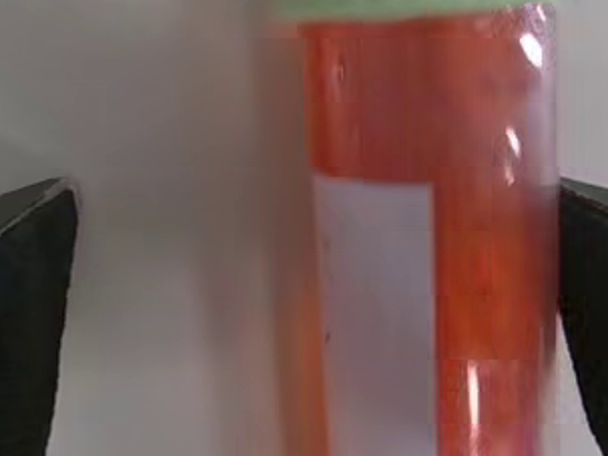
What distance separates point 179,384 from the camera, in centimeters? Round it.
11 cm

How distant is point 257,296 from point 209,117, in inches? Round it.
1 in

